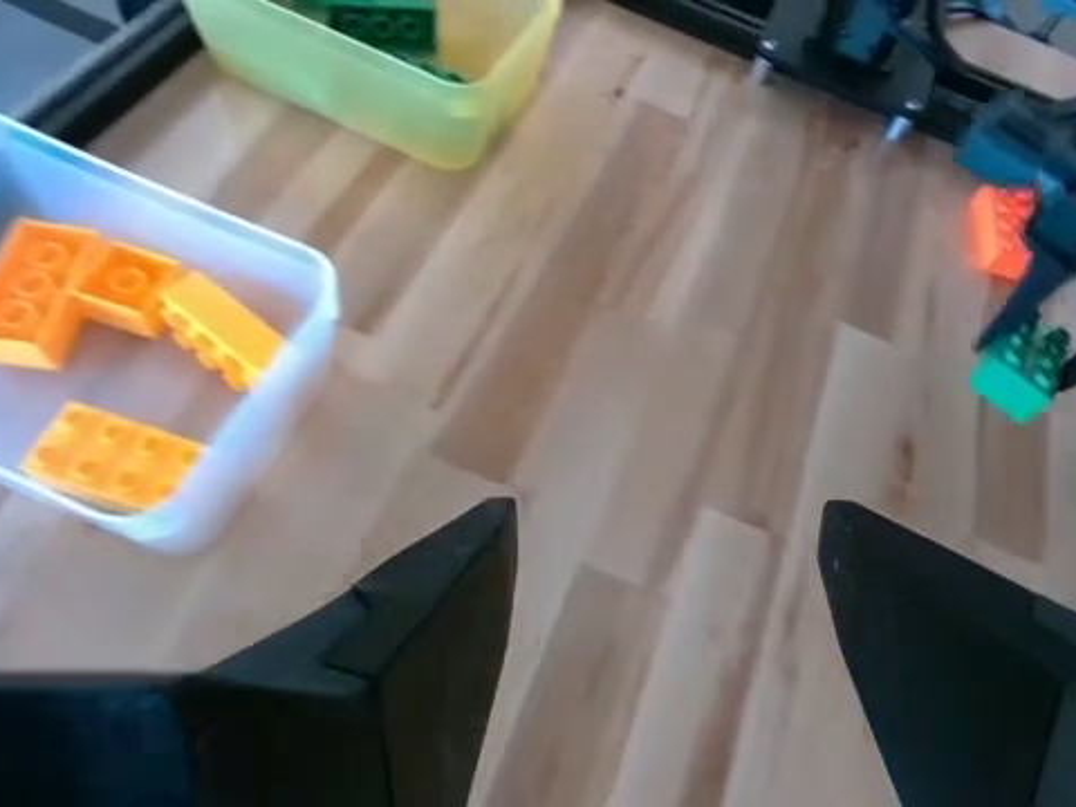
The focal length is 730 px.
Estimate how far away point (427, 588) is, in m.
0.075
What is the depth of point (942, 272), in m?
0.452
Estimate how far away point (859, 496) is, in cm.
36.4
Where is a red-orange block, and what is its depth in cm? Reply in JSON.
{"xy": [1003, 205], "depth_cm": 46.4}
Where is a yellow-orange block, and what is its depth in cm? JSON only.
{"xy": [122, 283], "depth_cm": 31.7}
